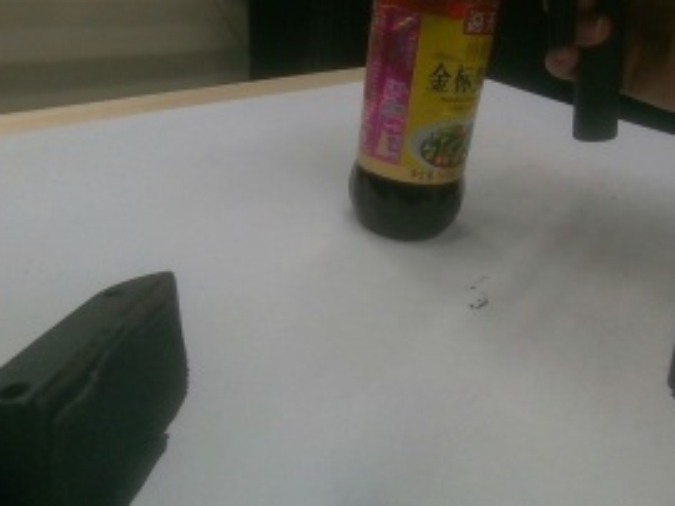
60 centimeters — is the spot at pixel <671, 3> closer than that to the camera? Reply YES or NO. YES
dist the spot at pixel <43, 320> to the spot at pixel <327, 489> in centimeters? 13.6 centimeters
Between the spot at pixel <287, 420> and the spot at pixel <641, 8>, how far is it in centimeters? 26.2 centimeters
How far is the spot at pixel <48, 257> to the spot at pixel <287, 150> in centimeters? 18.8 centimeters
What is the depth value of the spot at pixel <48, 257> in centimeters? 26.0 centimeters
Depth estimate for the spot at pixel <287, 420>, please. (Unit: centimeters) 19.1 centimeters
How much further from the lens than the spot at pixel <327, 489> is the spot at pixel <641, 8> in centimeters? 9.7 centimeters
